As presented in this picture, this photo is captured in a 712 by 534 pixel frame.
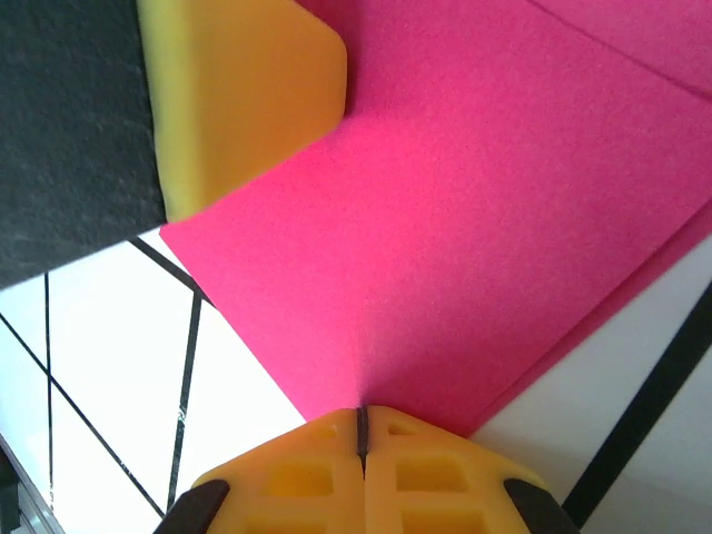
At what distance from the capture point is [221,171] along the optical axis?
5.9 cm

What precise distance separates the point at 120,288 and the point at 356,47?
0.12 m

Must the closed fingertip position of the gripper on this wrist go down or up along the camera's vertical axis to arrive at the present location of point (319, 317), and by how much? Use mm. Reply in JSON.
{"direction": "up", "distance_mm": 24}

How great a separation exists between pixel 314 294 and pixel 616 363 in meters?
0.06

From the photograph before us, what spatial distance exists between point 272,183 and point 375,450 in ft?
0.19

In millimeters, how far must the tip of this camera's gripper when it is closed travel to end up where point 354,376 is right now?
12

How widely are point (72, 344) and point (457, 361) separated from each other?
0.17 metres

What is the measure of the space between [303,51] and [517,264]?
1.82 inches

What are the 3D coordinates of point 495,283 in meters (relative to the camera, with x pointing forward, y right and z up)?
(0.072, 0.023, -0.002)

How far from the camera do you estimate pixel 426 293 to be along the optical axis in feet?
0.26

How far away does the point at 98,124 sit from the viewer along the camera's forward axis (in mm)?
50

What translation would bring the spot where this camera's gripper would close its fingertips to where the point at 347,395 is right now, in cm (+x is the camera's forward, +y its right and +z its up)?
(0.3, -0.4, 0.7)

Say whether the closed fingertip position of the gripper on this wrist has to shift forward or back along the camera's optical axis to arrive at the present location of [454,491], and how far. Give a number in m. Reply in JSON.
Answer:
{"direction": "back", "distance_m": 0.022}

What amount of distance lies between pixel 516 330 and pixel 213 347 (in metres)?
0.08

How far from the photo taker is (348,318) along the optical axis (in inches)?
3.59

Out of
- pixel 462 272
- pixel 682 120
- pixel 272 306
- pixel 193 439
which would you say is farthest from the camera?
pixel 193 439

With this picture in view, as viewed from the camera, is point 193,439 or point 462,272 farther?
point 193,439

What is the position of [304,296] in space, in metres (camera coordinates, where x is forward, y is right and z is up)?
(0.098, -0.011, -0.005)

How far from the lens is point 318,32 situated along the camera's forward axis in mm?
68

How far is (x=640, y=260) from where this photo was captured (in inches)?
2.33

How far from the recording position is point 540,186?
6.5 centimetres

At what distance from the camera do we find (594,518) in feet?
0.23

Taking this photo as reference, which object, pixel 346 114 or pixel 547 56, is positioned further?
pixel 346 114

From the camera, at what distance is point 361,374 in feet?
0.30

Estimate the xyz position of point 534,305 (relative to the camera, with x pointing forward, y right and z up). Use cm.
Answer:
(6.9, 2.8, -0.5)

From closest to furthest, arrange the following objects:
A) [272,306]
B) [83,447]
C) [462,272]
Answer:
[462,272]
[272,306]
[83,447]

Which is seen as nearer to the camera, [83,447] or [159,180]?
[159,180]
